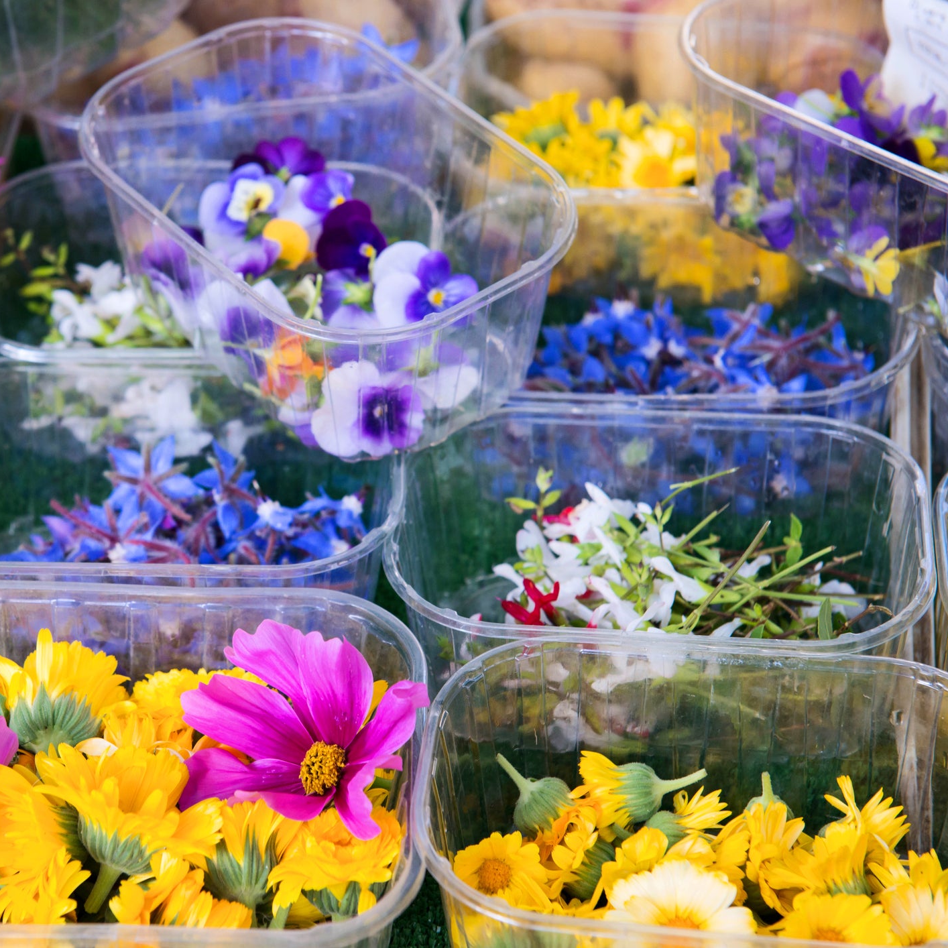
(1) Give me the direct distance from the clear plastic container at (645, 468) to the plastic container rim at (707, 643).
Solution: roughly 4.7 in
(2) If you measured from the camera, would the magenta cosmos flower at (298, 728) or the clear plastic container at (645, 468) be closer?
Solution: the magenta cosmos flower
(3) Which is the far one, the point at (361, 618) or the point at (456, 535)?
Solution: the point at (456, 535)
